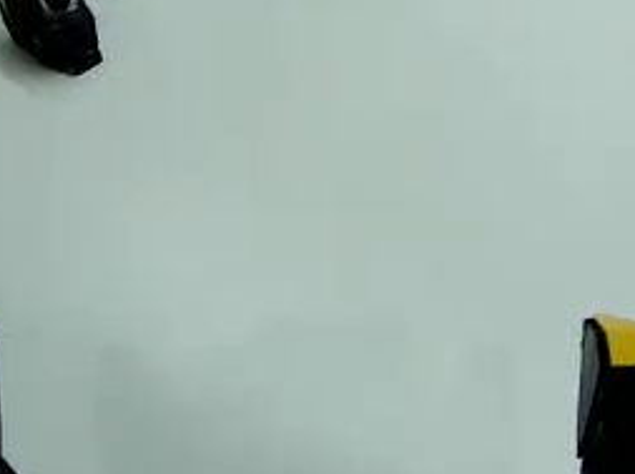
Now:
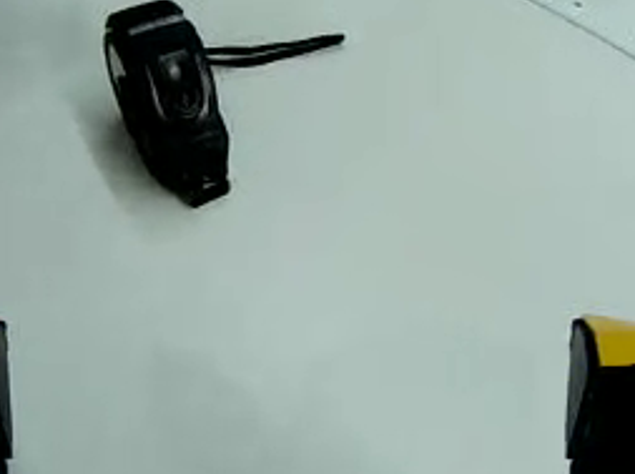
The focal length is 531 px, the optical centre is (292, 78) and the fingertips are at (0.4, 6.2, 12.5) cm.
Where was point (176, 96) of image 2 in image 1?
out of view
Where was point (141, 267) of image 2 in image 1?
[41, 124]
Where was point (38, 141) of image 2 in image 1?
out of view
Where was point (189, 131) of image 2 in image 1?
[65, 15]
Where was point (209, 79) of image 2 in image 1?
out of view
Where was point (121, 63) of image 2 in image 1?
out of view
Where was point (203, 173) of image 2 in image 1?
[81, 47]
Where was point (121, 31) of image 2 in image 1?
out of view
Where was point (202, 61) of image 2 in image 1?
out of view
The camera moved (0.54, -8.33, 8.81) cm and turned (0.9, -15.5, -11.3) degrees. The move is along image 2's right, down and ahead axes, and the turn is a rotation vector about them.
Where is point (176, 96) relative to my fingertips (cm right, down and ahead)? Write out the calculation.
Match in image 1: out of view, so can't triangulate
Depth by eye ≈ 25.7 cm
Right of the camera = (x - centre x) × depth / focal length = (176 - 292) × 25.7 / 531 = -5.6 cm
Down from the camera = (y - centre y) × depth / focal length = (96 - 78) × 25.7 / 531 = 0.9 cm
Offset = (right, down, depth) - fingertips = (-5.6, 0.9, 25.7) - (0.4, 6.2, 12.5) = (-6.0, -5.3, 13.2) cm
Would closing now pinch that exact spot? no
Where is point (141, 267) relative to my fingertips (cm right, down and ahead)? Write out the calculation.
Match in image 1: (41, 124)
Lens distortion: too large to triangulate
Depth by eye ≈ 24.1 cm
Right of the camera ≈ -7.4 cm
Down from the camera ≈ 9.2 cm
Offset = (right, down, depth) - fingertips = (-7.4, 9.2, 24.1) - (0.4, 6.2, 12.5) = (-7.8, 3.0, 11.6) cm
Would closing now pinch that exact spot? no
